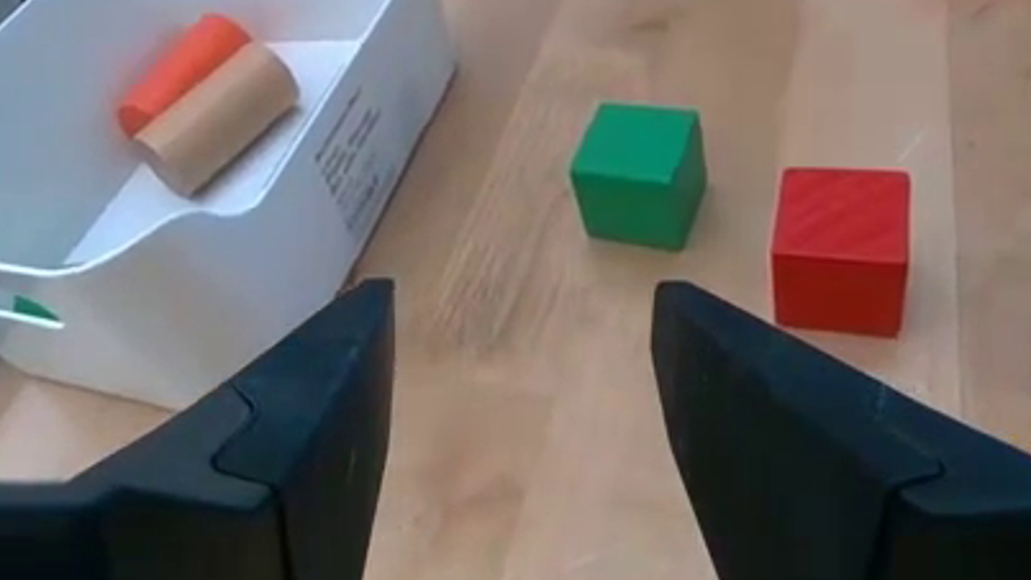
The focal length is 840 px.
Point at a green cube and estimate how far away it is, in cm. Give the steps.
Pixel: (639, 175)
Endpoints: (633, 242), (644, 107)
Apparent span = √((644 − 633)² + (242 − 107)²) = 135 px
True span ≈ 4.0 cm
Distance from the camera = focal length × true span / apparent span = 840 × 4.0 / 135 = 24.9 cm
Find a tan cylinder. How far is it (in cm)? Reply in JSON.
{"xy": [209, 103], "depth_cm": 31.5}
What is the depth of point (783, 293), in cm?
20.8
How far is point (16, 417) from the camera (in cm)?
27.6
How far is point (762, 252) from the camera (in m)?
0.235
